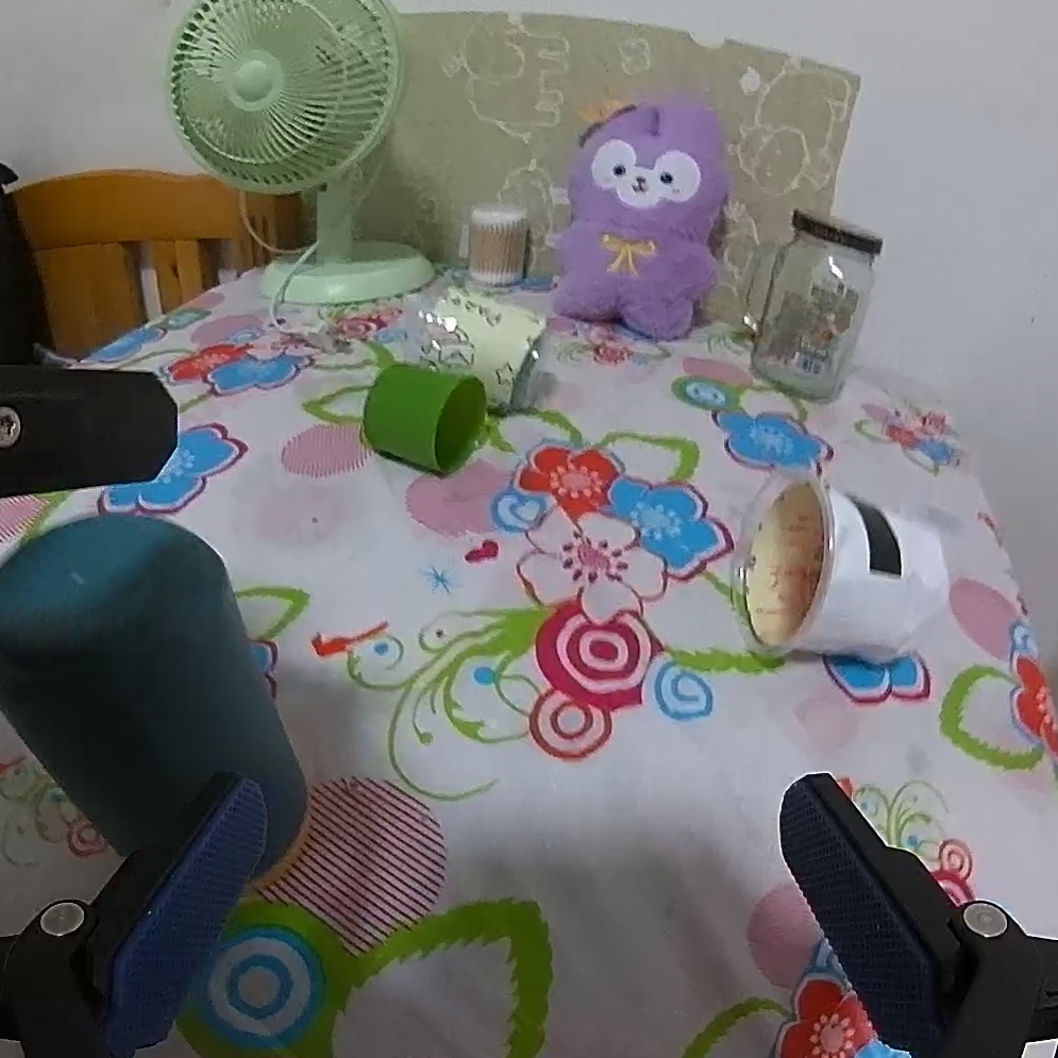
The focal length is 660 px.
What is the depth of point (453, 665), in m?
0.244
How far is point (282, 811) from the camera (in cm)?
16.0
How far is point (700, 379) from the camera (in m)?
0.463
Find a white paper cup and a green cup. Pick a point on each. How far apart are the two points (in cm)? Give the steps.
White paper cup: at (830, 572), depth ≈ 21.5 cm
Green cup: at (422, 418), depth ≈ 30.8 cm
Gap across the image ≈ 17.6 cm
Depth gap = 30.8 - 21.5 = 9.3 cm
Total distance = sqrt(gap across the image^2 + depth gap^2) = sqrt(17.6^2 + 9.3^2) = 19.9 cm
